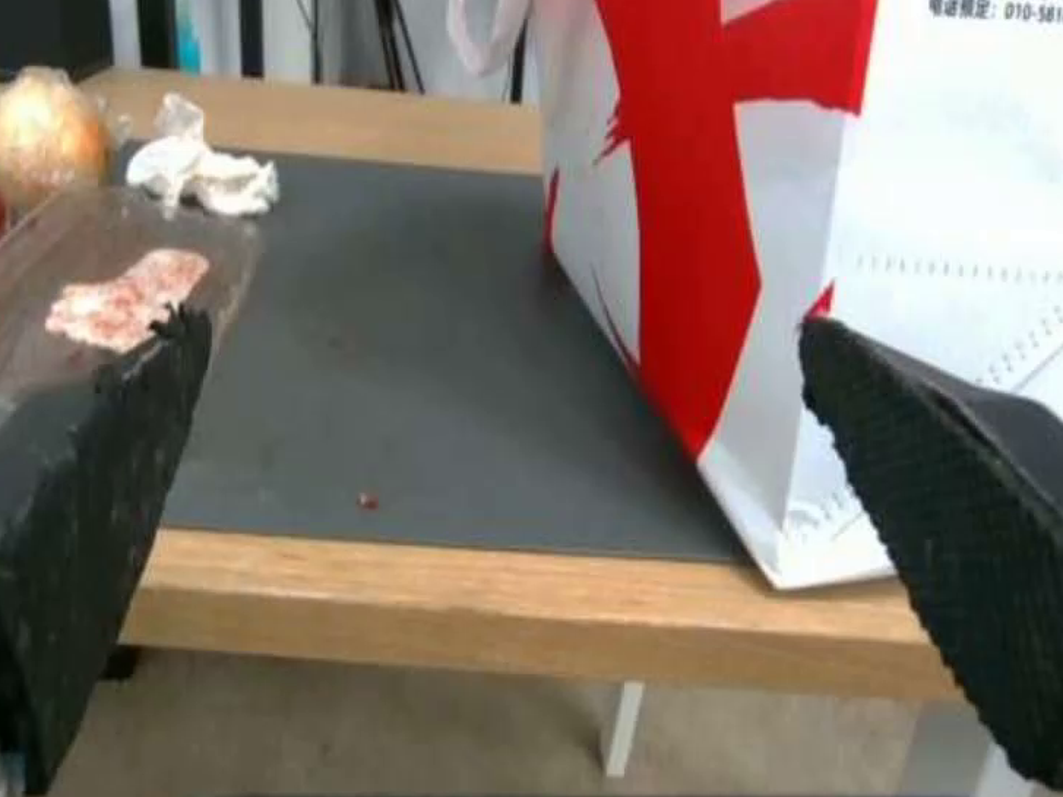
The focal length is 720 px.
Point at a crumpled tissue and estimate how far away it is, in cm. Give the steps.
Location: (201, 173)
Edge pixels: (152, 139), (271, 208)
Apparent size = sqrt((271 - 152)^2 + (208 - 139)^2) = 138 px
Physical size: about 9.5 cm
Depth = focal length * physical size / apparent size = 720 * 9.5 / 138 = 49.6 cm
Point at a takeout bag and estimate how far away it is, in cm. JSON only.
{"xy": [771, 103], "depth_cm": 24.2}
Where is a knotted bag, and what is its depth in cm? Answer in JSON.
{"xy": [40, 138], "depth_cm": 48.7}
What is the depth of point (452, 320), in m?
0.418
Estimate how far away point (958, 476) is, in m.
0.088
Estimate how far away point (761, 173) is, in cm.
24.8
